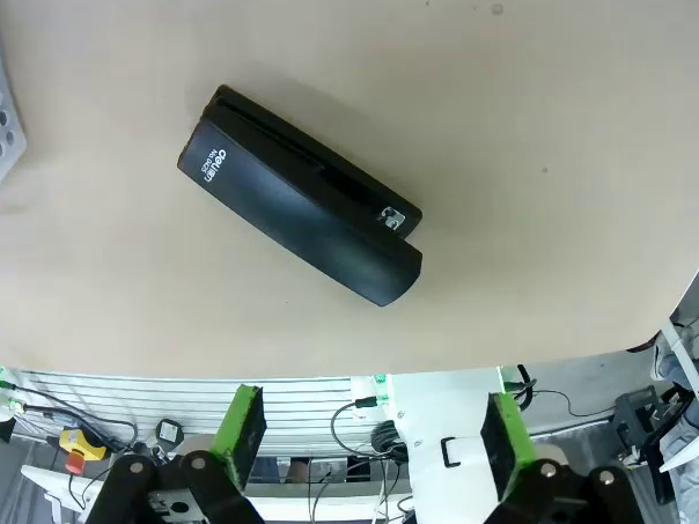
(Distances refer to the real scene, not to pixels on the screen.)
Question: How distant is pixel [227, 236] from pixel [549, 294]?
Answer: 20.4 cm

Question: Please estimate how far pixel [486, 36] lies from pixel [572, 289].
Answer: 17.6 cm

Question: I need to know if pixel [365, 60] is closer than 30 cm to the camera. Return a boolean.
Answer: true

